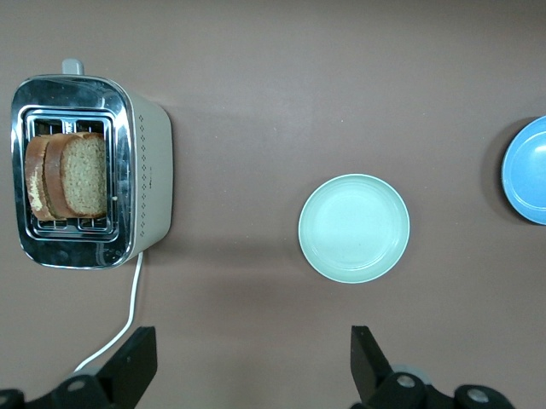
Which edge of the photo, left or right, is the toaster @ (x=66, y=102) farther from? right
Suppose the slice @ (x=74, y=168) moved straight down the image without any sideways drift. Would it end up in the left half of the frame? yes
